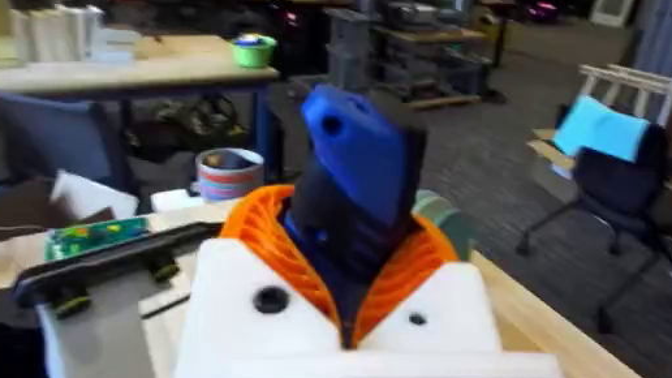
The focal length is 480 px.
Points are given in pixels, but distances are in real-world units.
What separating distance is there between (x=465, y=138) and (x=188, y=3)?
10.555 ft

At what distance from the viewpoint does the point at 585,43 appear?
652.4 cm

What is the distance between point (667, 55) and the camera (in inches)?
136.19

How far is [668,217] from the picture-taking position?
6.514 feet

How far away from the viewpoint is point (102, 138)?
1301 millimetres

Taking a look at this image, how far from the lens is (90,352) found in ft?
0.950

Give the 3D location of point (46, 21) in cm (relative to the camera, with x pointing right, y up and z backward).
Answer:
(-129.6, 75.1, -212.4)

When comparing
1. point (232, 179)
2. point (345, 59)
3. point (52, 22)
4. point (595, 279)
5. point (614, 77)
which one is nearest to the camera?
point (232, 179)

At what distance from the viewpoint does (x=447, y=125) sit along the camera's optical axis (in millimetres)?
4298

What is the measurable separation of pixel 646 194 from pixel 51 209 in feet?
6.719

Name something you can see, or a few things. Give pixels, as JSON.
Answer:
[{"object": "blue screwdriver", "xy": [356, 174]}]

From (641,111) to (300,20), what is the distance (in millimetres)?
3052

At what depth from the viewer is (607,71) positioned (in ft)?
11.197

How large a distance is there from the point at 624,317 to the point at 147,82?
2384 millimetres

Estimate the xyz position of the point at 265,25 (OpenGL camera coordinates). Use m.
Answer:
(-0.675, 1.561, -4.506)

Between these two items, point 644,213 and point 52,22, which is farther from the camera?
point 52,22

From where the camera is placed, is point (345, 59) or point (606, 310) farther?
point (345, 59)

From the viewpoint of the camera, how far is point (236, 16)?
14.325 feet
